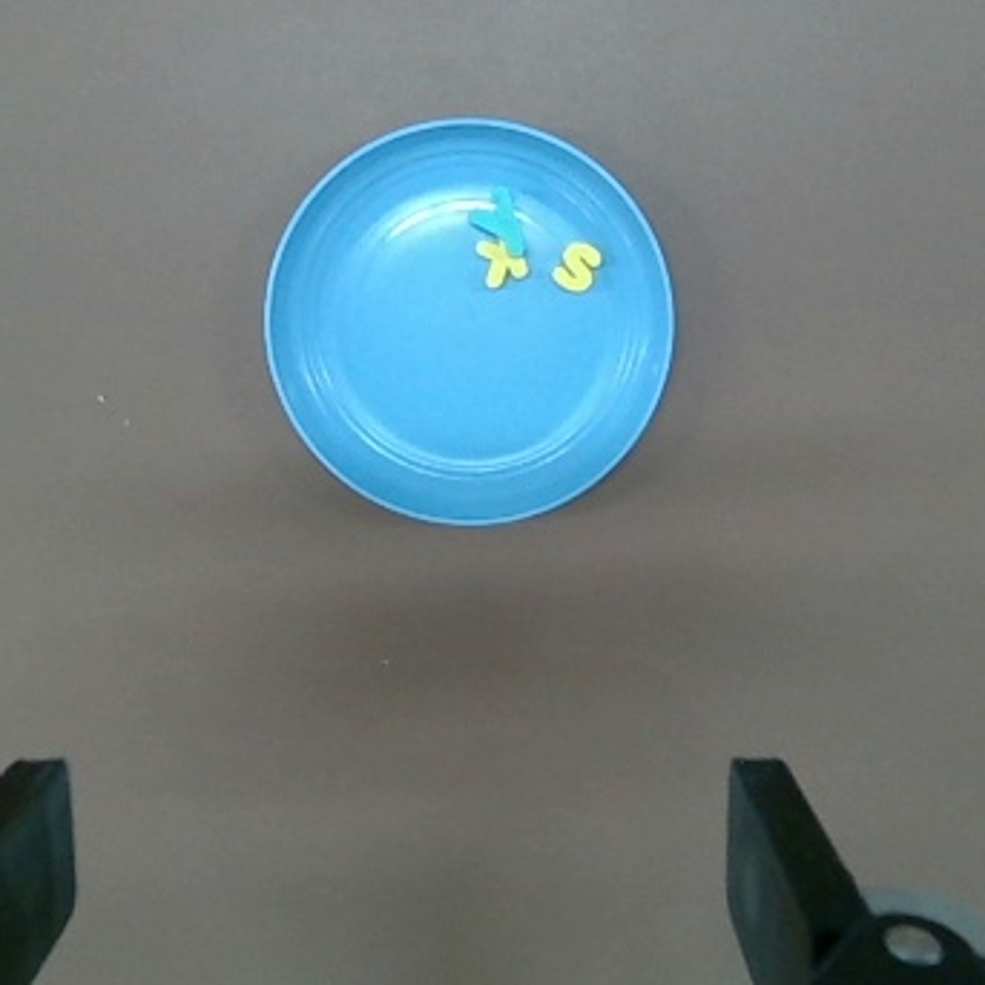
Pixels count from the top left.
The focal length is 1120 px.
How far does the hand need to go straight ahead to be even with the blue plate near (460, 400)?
39.7 cm
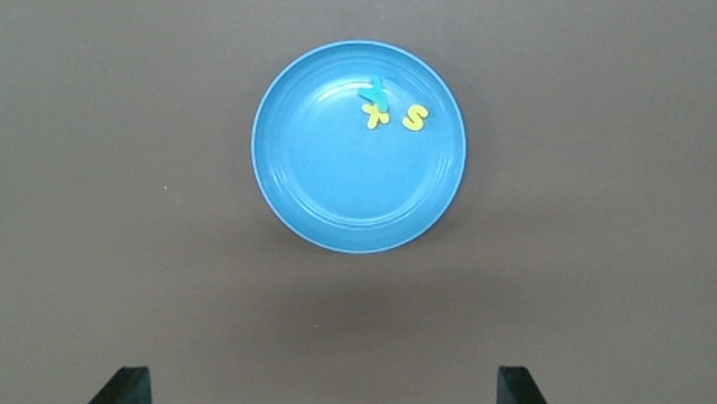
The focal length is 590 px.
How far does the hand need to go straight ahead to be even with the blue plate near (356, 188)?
39.8 cm
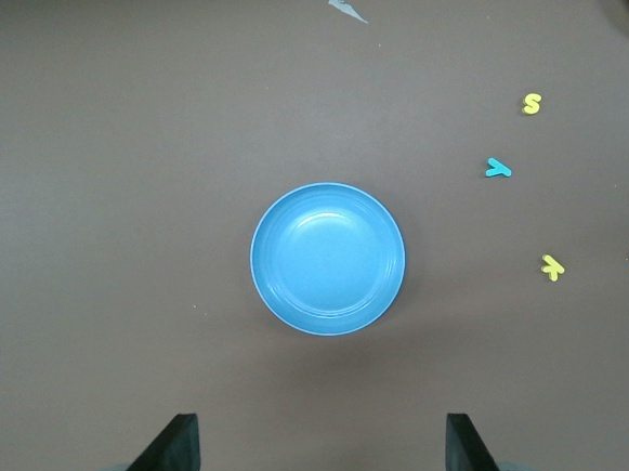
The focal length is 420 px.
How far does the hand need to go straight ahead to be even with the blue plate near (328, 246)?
39.2 cm
